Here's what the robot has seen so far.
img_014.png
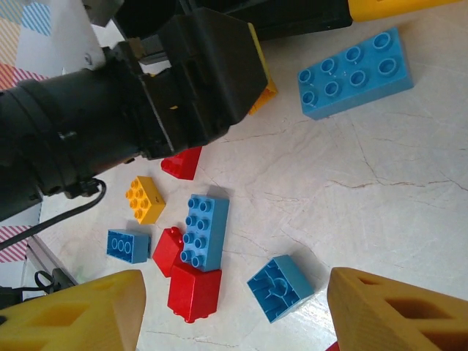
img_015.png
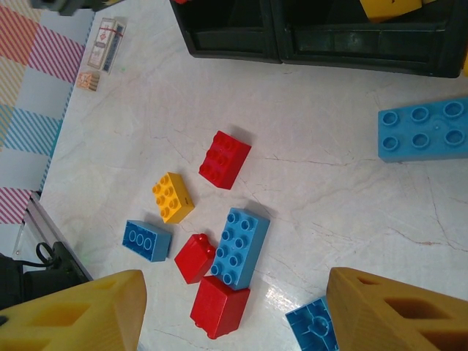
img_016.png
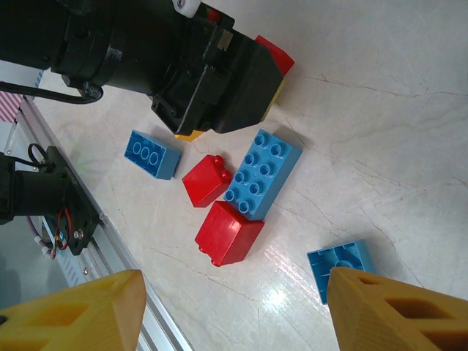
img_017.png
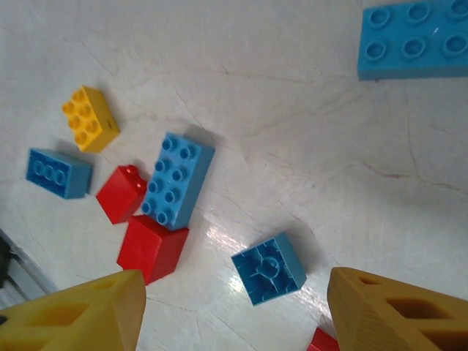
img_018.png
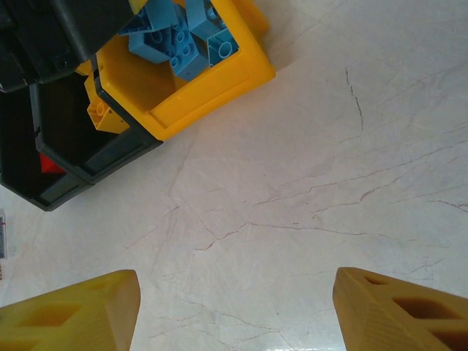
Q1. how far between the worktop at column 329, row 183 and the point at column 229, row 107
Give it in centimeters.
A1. 11.0

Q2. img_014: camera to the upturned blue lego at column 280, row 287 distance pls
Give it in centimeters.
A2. 20.5

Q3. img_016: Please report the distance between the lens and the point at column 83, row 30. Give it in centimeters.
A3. 12.2

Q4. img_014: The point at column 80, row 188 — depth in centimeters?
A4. 14.9

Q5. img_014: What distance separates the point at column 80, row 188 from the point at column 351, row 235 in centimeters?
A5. 16.3

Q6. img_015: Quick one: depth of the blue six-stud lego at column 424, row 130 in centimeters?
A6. 17.2

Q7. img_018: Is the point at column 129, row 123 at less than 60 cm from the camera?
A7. yes

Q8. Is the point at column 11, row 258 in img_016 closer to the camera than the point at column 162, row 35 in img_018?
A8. no

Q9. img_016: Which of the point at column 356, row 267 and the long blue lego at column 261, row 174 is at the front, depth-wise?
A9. point at column 356, row 267

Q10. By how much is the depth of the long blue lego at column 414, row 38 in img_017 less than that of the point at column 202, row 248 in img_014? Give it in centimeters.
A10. 11.6

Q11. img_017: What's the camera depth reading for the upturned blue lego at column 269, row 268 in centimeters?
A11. 17.6

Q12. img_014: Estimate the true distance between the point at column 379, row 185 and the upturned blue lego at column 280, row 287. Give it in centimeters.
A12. 9.7

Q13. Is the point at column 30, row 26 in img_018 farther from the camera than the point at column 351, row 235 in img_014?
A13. no

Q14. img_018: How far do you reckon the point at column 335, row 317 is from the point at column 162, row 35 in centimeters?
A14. 26.7

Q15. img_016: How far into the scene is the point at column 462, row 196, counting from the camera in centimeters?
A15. 15.9

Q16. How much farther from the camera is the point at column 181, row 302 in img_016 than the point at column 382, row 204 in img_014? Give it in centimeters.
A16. 9.9

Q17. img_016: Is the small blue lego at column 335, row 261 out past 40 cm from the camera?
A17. no

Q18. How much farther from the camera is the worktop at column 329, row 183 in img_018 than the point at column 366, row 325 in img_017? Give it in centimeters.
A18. 13.3

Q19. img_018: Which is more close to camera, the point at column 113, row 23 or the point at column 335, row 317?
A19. point at column 113, row 23

